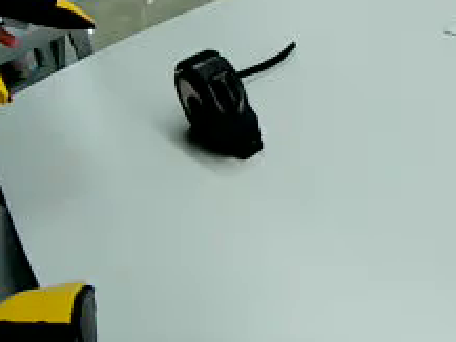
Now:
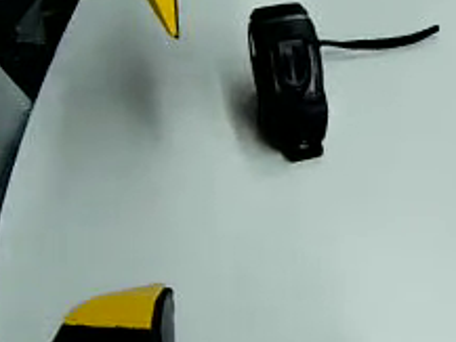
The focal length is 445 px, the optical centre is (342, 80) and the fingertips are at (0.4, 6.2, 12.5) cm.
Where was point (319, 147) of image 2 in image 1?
[260, 143]
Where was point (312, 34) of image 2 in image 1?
[229, 66]
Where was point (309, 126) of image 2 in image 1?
[251, 130]
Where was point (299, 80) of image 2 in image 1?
[236, 98]
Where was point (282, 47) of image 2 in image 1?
[217, 79]
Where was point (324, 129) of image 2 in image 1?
[259, 130]
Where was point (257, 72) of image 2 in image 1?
[190, 108]
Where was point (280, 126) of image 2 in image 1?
[228, 137]
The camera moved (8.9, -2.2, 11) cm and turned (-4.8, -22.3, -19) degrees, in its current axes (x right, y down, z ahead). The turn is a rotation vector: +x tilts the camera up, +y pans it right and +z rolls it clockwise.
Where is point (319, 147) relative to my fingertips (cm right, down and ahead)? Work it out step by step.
In image 1: (260, 143)
Lens distortion: small
With the camera's turn undone = (260, 143) rotated by (4.8, 22.3, 19) degrees = (422, 104)
Parallax in x = 422 - 319 = 103 px
Pixels from centre = 422 - 342 = 80 px
Depth = (focal length * move right - pixels from centre * move ahead) / parallax = (445 * 8.9 - 80 * 11) / 103 = (3960.5 - 880) / 103 = 3080.5 / 103 = 29.9 cm
Right of the camera = (x - centre x) * depth / focal length = (319 - 342) * 29.9 / 445 = -1.5 cm
Down from the camera = (y - centre y) * depth / focal length = (147 - 80) * 29.9 / 445 = 4.5 cm
From the fingertips = (right, down, depth) - fingertips = (-1.5, 4.5, 29.9) - (0.4, 6.2, 12.5) = (-1.9, -1.7, 17.4) cm
Would the fingertips close on that exact spot? no
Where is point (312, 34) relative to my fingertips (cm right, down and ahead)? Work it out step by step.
In image 1: (229, 66)
Lens distortion: small
With the camera's turn undone = (229, 66) rotated by (4.8, 22.3, 19) degrees = (419, 22)
Parallax in x = 419 - 312 = 107 px
Pixels from centre = 419 - 342 = 77 px
Depth = (focal length * move right - pixels from centre * move ahead) / parallax = (445 * 8.9 - 77 * 11) / 107 = (3960.5 - 847) / 107 = 3113.5 / 107 = 29.1 cm
Right of the camera = (x - centre x) * depth / focal length = (312 - 342) * 29.1 / 445 = -2.0 cm
Down from the camera = (y - centre y) * depth / focal length = (34 - 80) * 29.1 / 445 = -3.0 cm
From the fingertips = (right, down, depth) - fingertips = (-2.0, -3.0, 29.1) - (0.4, 6.2, 12.5) = (-2.4, -9.2, 16.6) cm
Would the fingertips close on that exact spot? no
